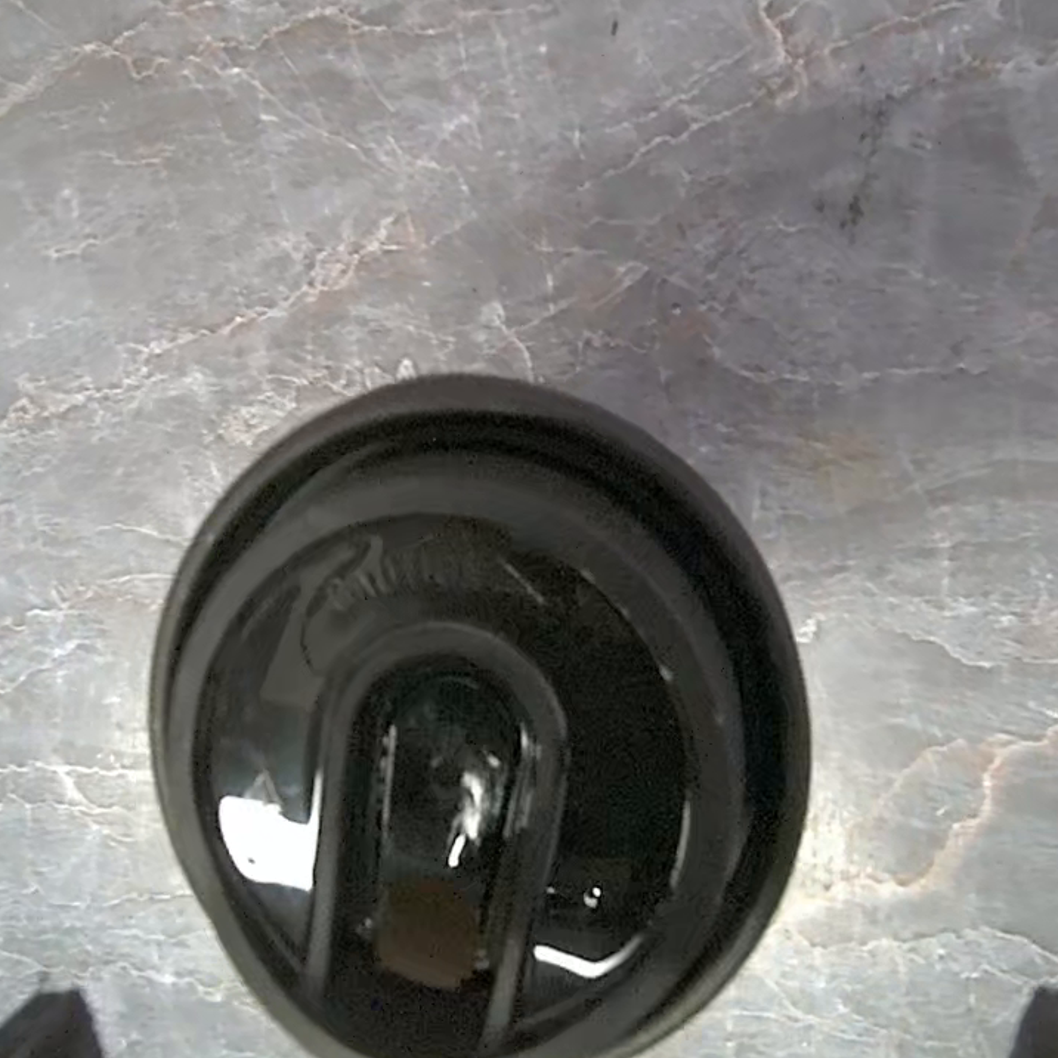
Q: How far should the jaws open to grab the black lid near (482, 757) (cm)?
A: About 7.7 centimetres across.
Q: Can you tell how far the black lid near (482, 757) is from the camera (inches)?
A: Around 4.4 inches.
